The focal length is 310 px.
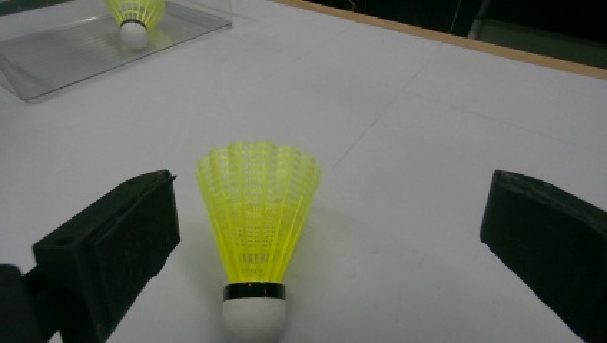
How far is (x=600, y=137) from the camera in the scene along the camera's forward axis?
25.5 cm

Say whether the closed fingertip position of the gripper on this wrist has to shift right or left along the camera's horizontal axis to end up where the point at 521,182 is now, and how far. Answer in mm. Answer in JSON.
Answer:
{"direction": "right", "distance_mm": 48}

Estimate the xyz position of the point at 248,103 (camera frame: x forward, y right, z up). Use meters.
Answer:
(0.271, -0.048, 0.059)

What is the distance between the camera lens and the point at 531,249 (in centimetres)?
7.7

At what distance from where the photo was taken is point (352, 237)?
17.4 centimetres

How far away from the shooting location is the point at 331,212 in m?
0.187

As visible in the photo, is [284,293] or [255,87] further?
[255,87]

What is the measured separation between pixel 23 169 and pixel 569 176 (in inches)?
14.73

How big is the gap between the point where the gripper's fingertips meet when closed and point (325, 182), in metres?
0.092

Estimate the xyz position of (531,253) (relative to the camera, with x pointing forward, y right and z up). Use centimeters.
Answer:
(7.7, 5.7, -2.1)

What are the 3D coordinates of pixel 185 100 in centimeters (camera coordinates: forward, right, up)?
(27.0, -10.2, 6.1)

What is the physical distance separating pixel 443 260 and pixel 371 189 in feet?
0.195

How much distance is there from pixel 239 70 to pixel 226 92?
4.4 cm

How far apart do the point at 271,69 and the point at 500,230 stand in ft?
0.909

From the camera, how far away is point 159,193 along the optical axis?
0.076 m

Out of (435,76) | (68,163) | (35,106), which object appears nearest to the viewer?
(68,163)

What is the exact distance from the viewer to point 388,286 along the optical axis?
0.154 m

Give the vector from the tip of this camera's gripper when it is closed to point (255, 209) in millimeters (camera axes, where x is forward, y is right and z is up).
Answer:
(19, -29, -10)

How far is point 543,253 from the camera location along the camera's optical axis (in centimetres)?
7.4

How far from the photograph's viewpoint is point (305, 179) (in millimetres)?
143

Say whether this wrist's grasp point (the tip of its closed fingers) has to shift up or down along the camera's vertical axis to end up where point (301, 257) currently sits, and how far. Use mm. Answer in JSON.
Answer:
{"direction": "down", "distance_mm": 39}

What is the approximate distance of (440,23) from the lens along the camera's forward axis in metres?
1.399

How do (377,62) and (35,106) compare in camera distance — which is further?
(377,62)

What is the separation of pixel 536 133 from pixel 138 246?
300 millimetres

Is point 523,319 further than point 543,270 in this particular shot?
Yes

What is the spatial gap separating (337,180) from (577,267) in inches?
5.73

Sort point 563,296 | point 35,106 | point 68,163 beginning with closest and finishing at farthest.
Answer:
point 563,296
point 68,163
point 35,106
